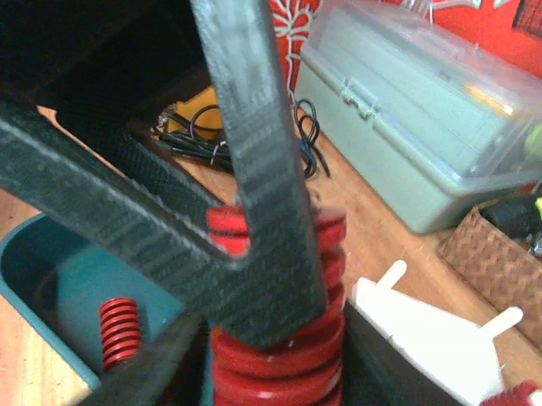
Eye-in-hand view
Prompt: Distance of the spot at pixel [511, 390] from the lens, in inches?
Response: ~11.0 inches

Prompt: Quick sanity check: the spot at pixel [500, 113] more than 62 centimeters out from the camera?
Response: no

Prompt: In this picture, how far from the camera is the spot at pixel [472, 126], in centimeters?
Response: ~39.0 centimeters

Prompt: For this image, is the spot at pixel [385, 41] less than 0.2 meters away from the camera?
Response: no

